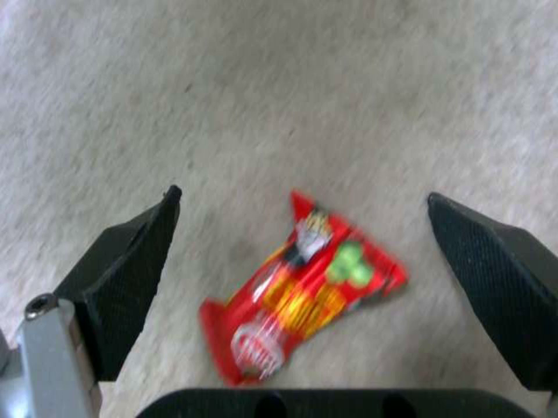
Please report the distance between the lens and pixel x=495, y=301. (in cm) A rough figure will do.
about 8cm
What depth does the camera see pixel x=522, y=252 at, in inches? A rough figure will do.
about 3in
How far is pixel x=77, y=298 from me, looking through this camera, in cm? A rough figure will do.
about 7cm
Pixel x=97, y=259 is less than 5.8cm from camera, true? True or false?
false
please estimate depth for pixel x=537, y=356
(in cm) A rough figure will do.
about 7cm
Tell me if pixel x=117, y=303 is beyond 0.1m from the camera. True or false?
false
